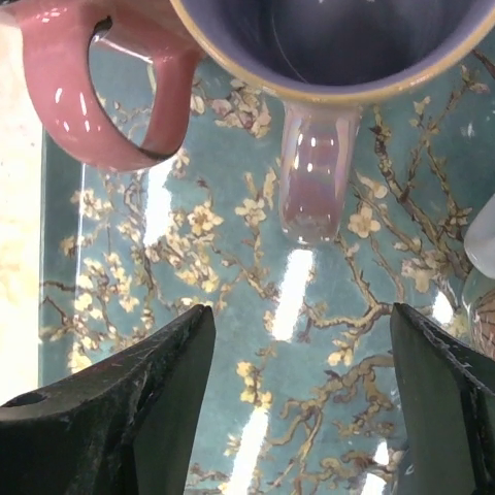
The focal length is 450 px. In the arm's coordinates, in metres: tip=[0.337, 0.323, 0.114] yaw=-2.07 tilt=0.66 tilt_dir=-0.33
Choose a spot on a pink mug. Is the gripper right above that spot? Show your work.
Pink mug: pixel (135, 25)
Where the gripper would land: (325, 253)
Gap right in the picture ≈ -0.051 m
Gap up in the picture ≈ 0.089 m
Picture right, in the arm's axes = (cos(yaw), sin(yaw)) = (cos(-2.07), sin(-2.07)) = (-0.479, -0.878)
Picture up, in the arm's axes = (-sin(yaw), cos(yaw)) = (0.878, -0.479)
Move = gap right × picture right + gap up × picture up = -0.051 × (-0.479, -0.878) + 0.089 × (0.878, -0.479) = (0.103, 0.002) m
Goal = tip + move = (0.337, 0.323) + (0.103, 0.002) = (0.440, 0.325) m
Distance to move = √(0.103² + 0.002²) = 0.103 m
Lined up (within 0.02 m)? 0.103 ≥ 0.02, so no
